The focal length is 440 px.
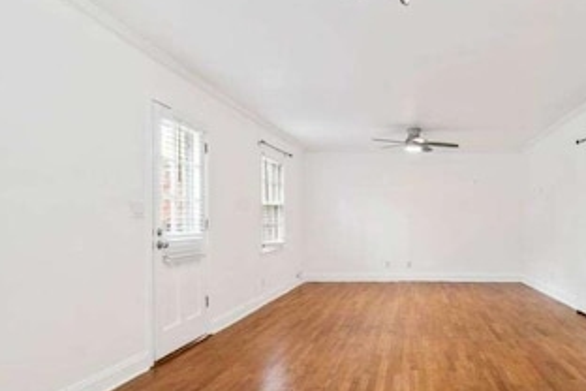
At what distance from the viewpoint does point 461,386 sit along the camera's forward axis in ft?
9.37

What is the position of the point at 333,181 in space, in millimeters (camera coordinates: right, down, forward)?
(904, -261, 8908)

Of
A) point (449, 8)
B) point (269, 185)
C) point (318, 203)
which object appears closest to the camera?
point (449, 8)

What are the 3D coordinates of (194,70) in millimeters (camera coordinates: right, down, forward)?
(-819, -1150, 4638)

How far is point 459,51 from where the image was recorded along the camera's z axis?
11.4 feet

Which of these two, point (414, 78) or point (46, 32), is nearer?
point (46, 32)

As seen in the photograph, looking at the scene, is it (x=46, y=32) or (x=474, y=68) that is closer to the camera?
(x=46, y=32)

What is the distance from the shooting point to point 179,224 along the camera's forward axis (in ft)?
14.8

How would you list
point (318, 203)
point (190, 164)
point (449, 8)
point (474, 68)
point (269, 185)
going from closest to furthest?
point (449, 8) → point (474, 68) → point (190, 164) → point (269, 185) → point (318, 203)

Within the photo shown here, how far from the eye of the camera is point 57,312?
3.09 metres

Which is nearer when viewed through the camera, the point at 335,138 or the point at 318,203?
the point at 335,138

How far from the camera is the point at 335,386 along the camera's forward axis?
311 cm

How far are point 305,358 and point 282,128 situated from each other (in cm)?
403

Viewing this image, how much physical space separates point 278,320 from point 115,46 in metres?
3.31

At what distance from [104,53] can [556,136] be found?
571cm

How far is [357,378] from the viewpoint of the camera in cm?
321

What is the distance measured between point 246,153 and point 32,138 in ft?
10.7

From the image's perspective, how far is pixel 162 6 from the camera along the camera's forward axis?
131 inches

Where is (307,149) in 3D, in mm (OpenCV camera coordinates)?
(397, -869, 8876)

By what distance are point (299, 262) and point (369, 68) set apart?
517cm

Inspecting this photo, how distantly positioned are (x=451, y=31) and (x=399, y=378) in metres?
2.60

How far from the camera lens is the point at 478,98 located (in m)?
4.74

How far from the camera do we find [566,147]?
18.2 feet
